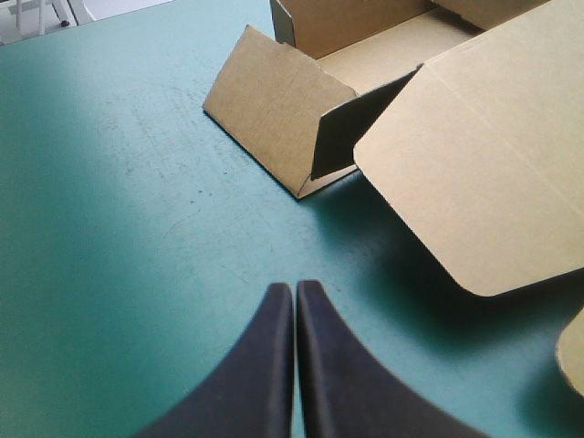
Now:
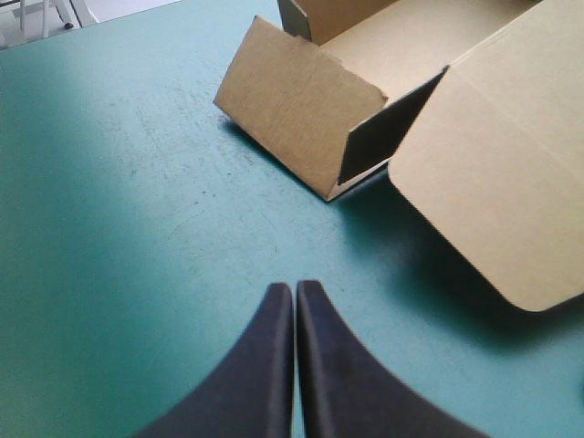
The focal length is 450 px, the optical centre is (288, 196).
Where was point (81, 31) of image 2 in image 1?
[76, 29]
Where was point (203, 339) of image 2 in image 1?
[198, 339]
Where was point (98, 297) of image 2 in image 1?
[93, 296]
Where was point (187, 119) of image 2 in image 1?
[184, 117]
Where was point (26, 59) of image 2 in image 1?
[23, 56]
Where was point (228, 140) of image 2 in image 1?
[224, 140]
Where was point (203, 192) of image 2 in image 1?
[200, 192]
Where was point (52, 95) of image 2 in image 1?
[48, 92]
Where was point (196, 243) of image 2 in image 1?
[192, 242]
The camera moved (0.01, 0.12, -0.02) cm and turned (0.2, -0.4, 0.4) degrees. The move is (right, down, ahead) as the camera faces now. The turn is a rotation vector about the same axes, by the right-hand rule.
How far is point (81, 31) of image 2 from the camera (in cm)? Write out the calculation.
Same point in image 1: (76, 29)
Lens distortion: small
Without the rotation = (76, 29) rotated by (-0.2, 0.4, -0.4) degrees = (79, 33)
Parallax in x = 79 - 81 = -2 px, too small to triangulate
Estimated depth ≈ 66.9 cm
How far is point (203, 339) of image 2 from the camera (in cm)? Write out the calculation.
Same point in image 1: (198, 339)
Lens distortion: small
Without the rotation = (198, 339) rotated by (-0.2, 0.4, -0.4) degrees = (202, 341)
Parallax in y = 341 - 339 = 2 px, too small to triangulate
Estimated depth ≈ 30.1 cm
